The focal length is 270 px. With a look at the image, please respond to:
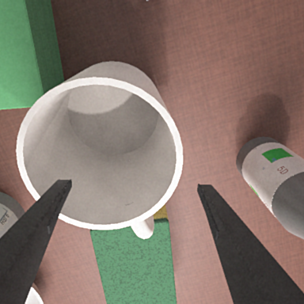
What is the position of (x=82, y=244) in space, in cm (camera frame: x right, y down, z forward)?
(-7.2, 9.5, 27.7)

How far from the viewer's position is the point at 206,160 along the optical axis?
0.250 m

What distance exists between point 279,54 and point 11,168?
0.809 ft

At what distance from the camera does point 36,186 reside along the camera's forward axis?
0.138m

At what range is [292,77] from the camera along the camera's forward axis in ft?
0.745

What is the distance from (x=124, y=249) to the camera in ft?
0.782

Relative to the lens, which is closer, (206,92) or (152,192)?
(152,192)

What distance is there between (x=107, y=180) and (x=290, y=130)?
0.165 meters

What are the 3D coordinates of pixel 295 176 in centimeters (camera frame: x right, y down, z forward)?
(9.2, 1.6, 18.0)

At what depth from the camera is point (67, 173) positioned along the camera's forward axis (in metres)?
0.176

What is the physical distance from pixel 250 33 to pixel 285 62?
0.124ft

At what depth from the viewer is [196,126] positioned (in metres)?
0.237

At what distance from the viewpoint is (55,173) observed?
16.3 cm

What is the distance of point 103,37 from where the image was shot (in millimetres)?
205

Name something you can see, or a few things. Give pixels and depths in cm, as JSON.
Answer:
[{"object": "mug", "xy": [103, 148], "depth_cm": 23.4}, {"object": "sponge", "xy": [136, 264], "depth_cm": 24.5}, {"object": "bottle", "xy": [295, 193], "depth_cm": 17.1}]

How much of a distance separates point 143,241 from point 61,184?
128 millimetres
